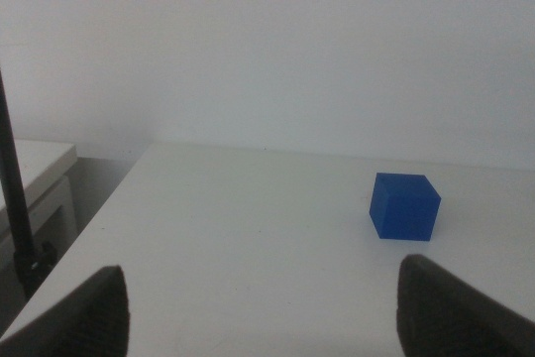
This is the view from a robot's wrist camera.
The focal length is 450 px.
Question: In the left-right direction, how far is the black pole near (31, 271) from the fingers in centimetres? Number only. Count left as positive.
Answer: 24.1

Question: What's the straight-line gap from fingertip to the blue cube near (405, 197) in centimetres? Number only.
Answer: 35.1

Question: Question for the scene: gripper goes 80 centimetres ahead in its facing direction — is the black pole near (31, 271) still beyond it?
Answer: No

